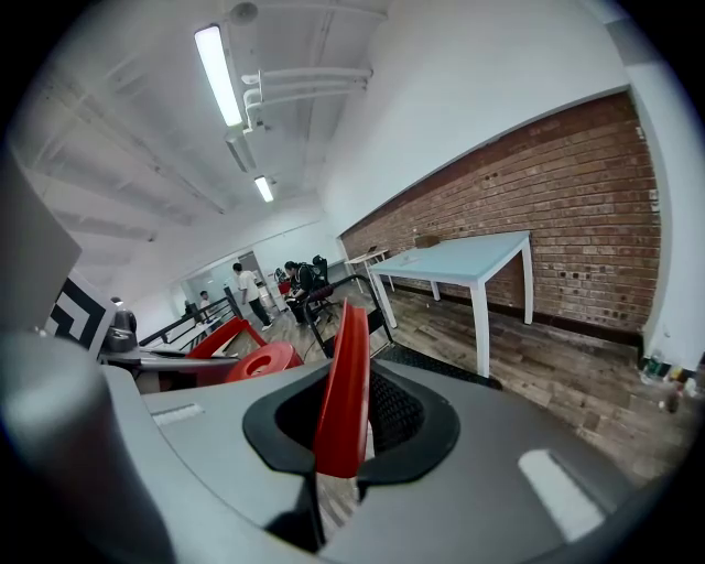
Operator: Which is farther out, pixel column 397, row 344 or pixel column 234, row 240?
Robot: Pixel column 234, row 240, I'd say.
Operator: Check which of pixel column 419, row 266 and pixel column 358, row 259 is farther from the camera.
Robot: The farther one is pixel column 358, row 259.
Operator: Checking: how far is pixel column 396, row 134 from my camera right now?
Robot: Around 135 cm.
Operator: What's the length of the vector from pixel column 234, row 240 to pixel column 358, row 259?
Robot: Roughly 394 cm.
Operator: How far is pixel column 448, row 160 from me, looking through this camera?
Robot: Looks like 105 cm.
